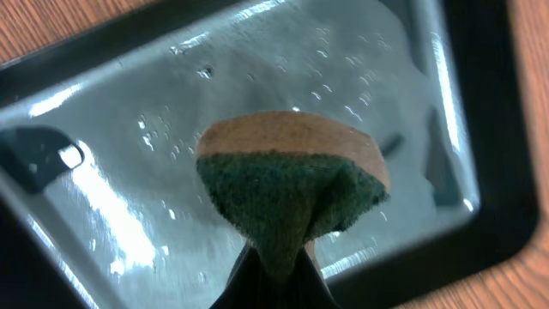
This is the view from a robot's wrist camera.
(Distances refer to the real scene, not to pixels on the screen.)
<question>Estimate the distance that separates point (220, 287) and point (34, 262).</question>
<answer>Around 11.4 centimetres, point to point.</answer>
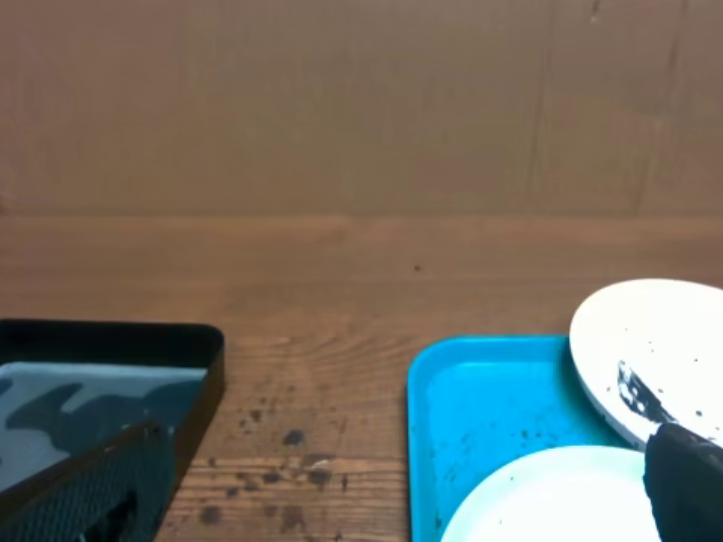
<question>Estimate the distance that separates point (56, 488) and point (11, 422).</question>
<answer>Around 32.6 centimetres, point to point.</answer>
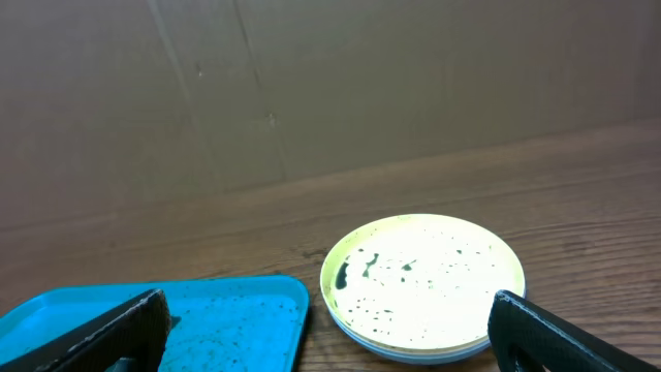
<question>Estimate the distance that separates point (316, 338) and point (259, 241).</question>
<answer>Around 20.4 centimetres, point to point.</answer>
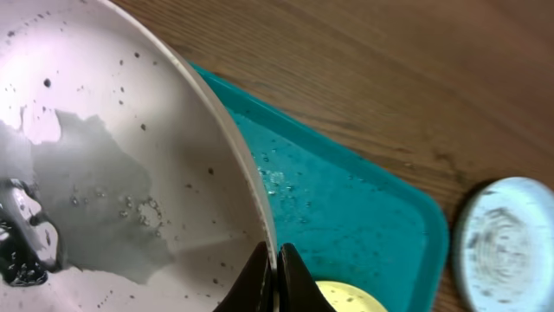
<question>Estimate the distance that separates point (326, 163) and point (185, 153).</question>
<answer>Around 18.2 centimetres, point to point.</answer>
